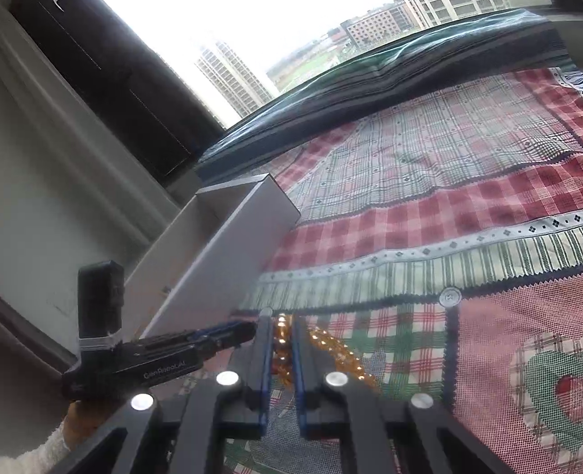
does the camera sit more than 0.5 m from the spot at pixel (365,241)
no
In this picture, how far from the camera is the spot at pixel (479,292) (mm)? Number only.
216
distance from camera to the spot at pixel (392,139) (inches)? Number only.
19.5
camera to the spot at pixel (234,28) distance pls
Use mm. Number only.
682
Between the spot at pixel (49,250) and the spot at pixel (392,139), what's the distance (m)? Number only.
1.302
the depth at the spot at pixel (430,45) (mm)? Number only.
457
